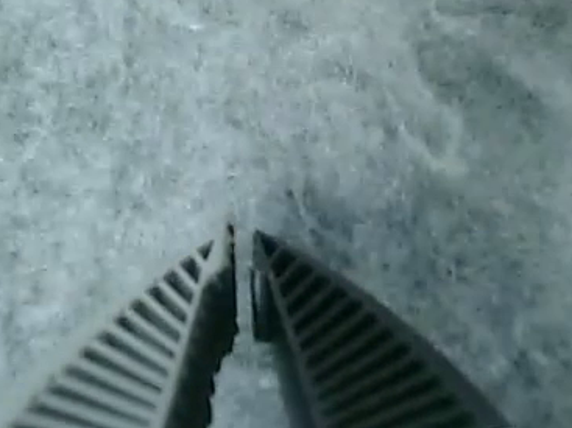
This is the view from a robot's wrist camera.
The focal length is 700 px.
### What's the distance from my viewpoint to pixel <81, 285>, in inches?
6

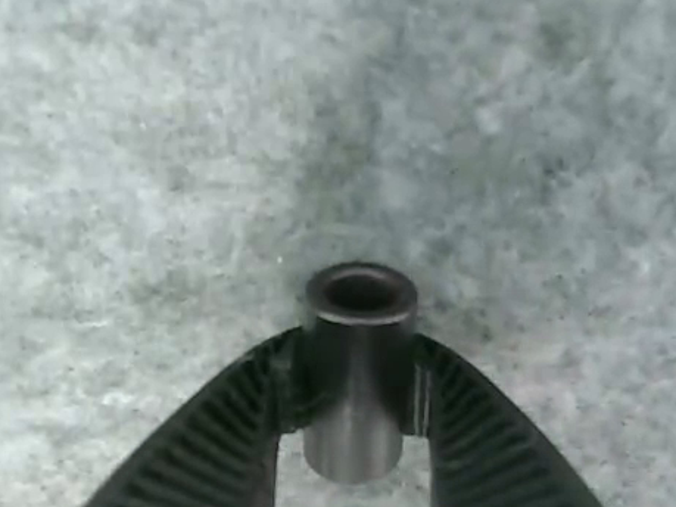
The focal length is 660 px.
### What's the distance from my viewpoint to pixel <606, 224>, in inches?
4

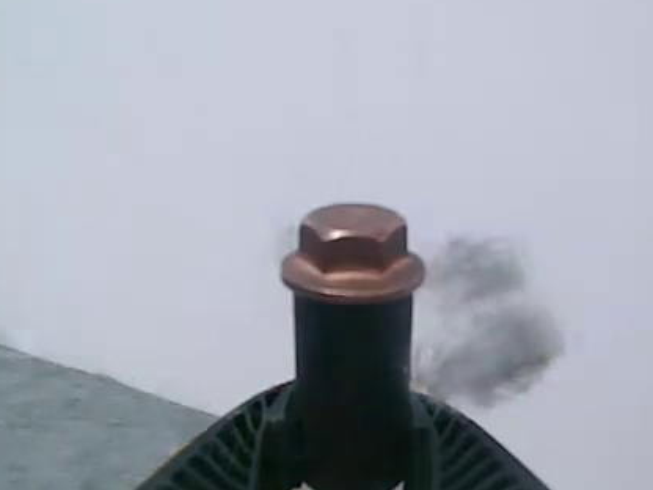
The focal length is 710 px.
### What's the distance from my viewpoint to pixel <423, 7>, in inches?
14

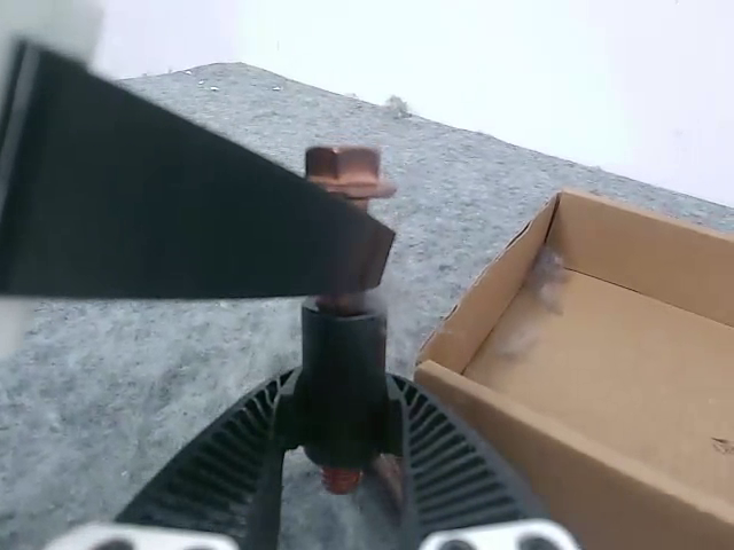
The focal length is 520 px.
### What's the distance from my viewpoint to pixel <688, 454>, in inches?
7

